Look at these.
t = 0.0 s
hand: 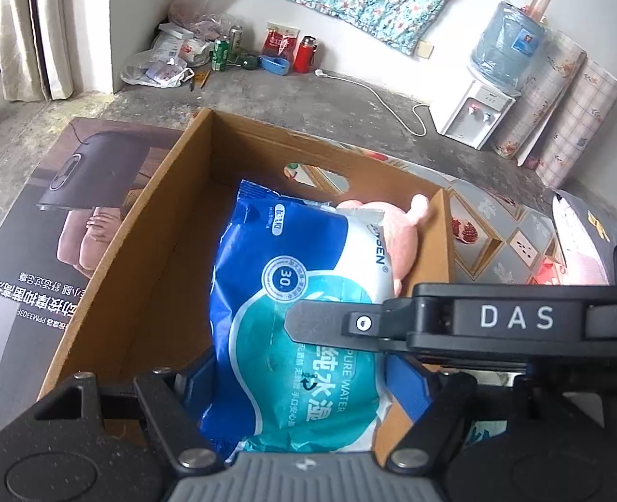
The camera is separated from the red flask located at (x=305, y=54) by 1606 mm.
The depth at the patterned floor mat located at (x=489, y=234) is 545 mm.
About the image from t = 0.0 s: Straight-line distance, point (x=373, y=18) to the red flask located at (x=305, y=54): 392 mm.
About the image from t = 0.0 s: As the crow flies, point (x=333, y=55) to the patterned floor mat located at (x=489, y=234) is 1510 mm.
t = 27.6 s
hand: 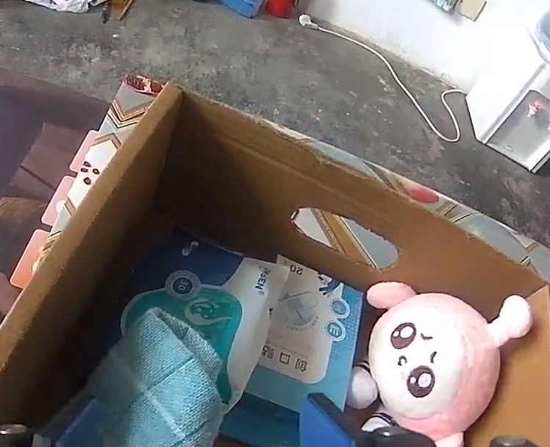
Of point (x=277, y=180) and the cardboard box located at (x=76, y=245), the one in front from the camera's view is the cardboard box located at (x=76, y=245).
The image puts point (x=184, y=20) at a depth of 1481 mm.
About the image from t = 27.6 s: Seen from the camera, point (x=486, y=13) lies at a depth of 1573 mm.
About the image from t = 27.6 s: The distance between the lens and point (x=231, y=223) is 367 mm.
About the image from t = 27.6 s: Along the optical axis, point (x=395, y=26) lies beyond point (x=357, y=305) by 1319 mm.
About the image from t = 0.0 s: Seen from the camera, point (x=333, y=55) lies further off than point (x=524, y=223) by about 1086 mm.
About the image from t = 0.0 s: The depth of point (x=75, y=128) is 509 mm.
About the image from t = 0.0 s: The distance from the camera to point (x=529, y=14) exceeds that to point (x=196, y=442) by 982 mm.
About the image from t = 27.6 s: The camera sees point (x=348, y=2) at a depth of 1670 mm.
